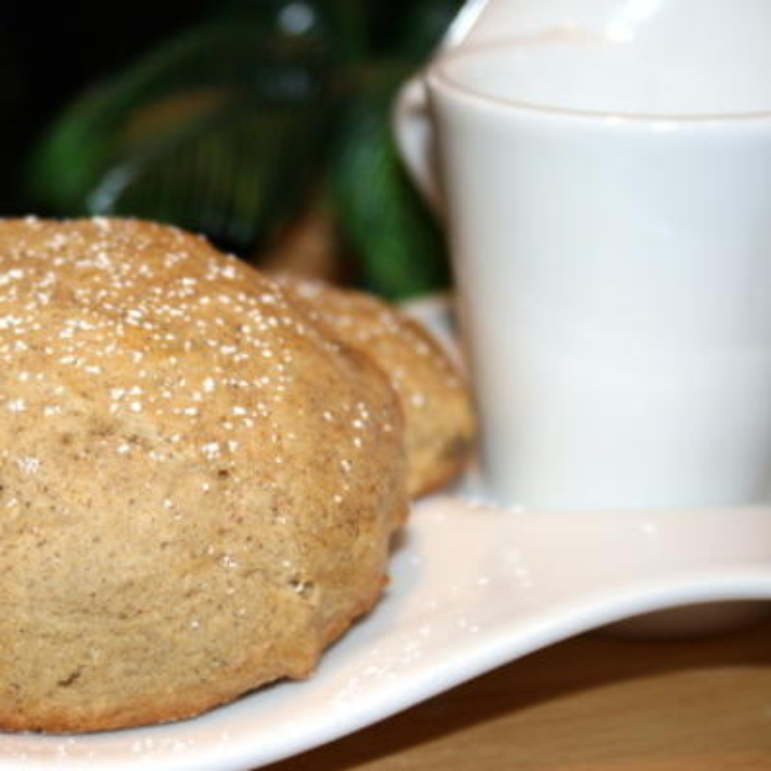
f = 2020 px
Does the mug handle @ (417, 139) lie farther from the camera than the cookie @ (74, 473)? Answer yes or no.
Yes
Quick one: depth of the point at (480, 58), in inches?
12.3 in
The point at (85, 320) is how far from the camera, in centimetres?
26.6 cm
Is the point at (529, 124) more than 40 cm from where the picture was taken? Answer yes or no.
No
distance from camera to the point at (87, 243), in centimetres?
28.6 cm
